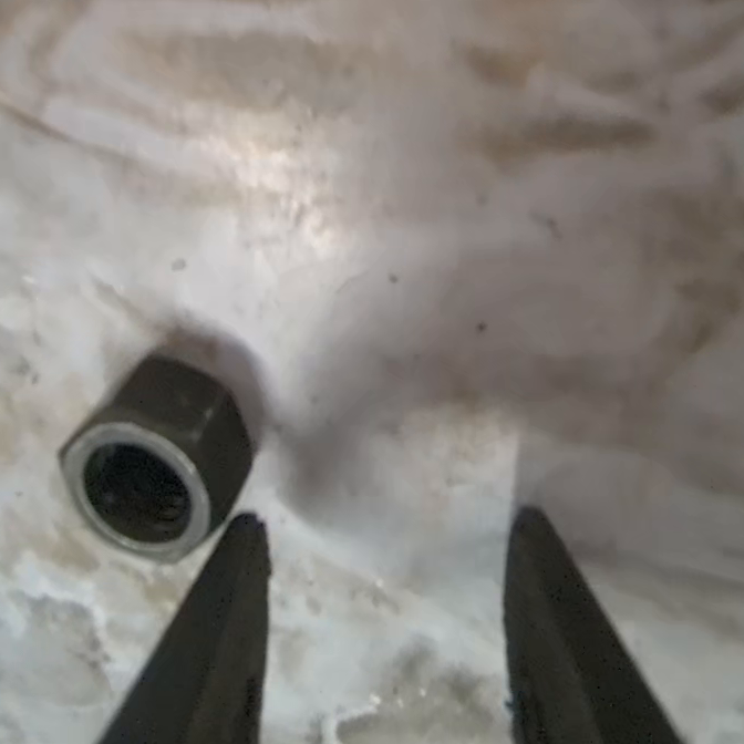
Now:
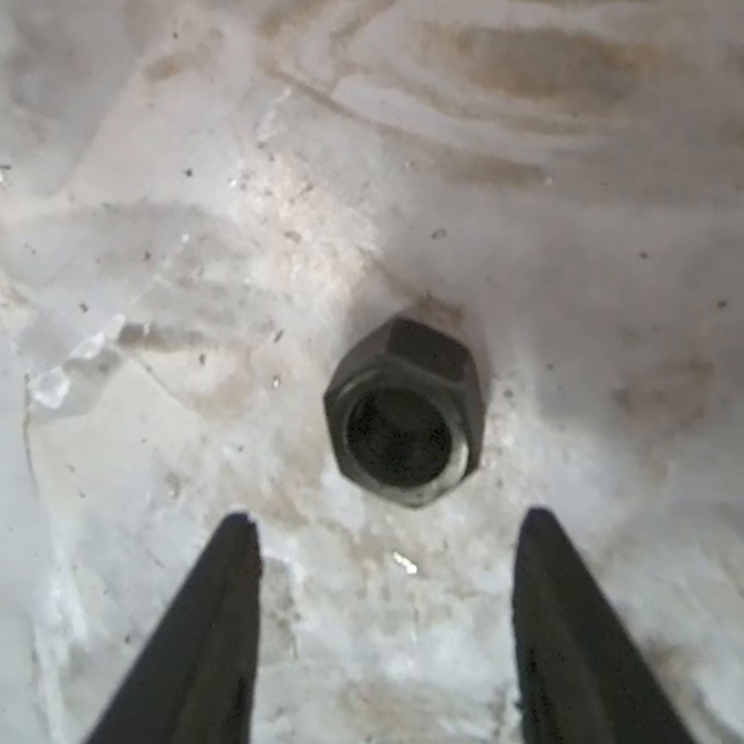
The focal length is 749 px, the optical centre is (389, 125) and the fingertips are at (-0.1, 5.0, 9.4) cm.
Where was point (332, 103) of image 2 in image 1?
[43, 126]
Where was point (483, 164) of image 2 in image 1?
[211, 186]
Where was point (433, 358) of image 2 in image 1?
[171, 405]
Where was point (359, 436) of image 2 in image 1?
[97, 493]
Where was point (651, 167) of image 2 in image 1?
[387, 182]
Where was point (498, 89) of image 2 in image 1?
[214, 102]
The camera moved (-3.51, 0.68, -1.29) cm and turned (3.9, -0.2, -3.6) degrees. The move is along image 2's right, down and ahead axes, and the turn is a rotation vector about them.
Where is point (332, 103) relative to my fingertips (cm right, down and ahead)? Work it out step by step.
In image 1: (43, 126)
Lens distortion: small
Corrected for the turn = (43, 126) rotated by (-3.9, 0.2, 3.6) degrees = (45, 155)
Shift in x = 45 - 332 = -287 px
Pixels from centre = 45 - 389 = -344 px
Depth = (focal length * move right - pixels from centre * move ahead) / shift = (749 * (-3.51) - (-344) * (-1.29)) / (-287) = (-2628.99 - 443.76) / (-287) = -3072.75 / (-287) = 10.7 cm
Right of the camera = (x - centre x) * depth / focal length = (332 - 389) * 10.7 / 749 = -0.8 cm
Down from the camera = (y - centre y) * depth / focal length = (103 - 125) * 10.7 / 749 = -0.3 cm
Offset = (right, down, depth) - fingertips = (-0.8, -0.3, 10.7) - (-0.1, 5.0, 9.4) = (-0.7, -5.3, 1.3) cm
Would the fingertips close on that exact spot? no
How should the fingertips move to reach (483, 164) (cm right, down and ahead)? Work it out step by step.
In image 1: (211, 186)
Lens distortion: small
Corrected for the turn = (211, 186) rotated by (-3.9, 0.2, 3.6) degrees = (207, 226)
Shift in x = 207 - 483 = -276 px
Pixels from centre = 207 - 389 = -182 px
Depth = (focal length * move right - pixels from centre * move ahead) / shift = (749 * (-3.51) - (-182) * (-1.29)) / (-276) = (-2628.99 - 234.78) / (-276) = -2863.77 / (-276) = 10.4 cm
Right of the camera = (x - centre x) * depth / focal length = (483 - 389) * 10.4 / 749 = 1.3 cm
Down from the camera = (y - centre y) * depth / focal length = (164 - 125) * 10.4 / 749 = 0.5 cm
Offset = (right, down, depth) - fingertips = (1.3, 0.5, 10.4) - (-0.1, 5.0, 9.4) = (1.4, -4.5, 1.0) cm
Would the fingertips close on that exact spot? no
